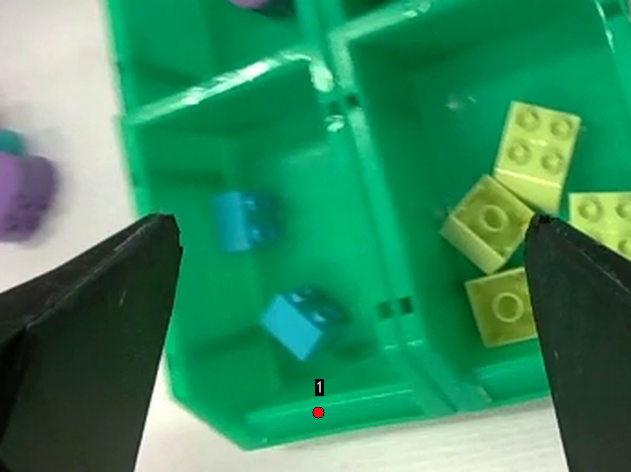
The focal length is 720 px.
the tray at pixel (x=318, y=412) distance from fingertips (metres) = 0.225
